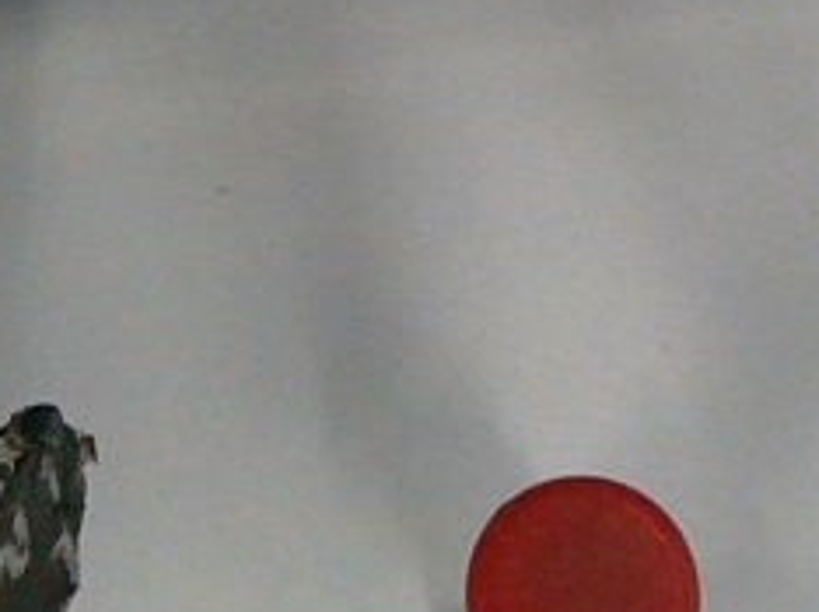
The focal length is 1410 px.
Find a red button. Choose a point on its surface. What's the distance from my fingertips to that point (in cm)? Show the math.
Where the fingertips would meet: at (673, 446), depth ≈ 10.0 cm
Red button: at (579, 599), depth ≈ 22.6 cm
Forward = object depth − fingertip depth = 22.6 − 10.0 = 12.6 cm
Right of the fingertips ≈ -0.4 cm
Down from the fingertips ≈ 5.3 cm
Distance = √(forward² + right² + down²) = √(12.6² + (-0.4)² + 5.3²) = 13.7 cm
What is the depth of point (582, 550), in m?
0.23
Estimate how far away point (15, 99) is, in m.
0.38
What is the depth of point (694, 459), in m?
0.32
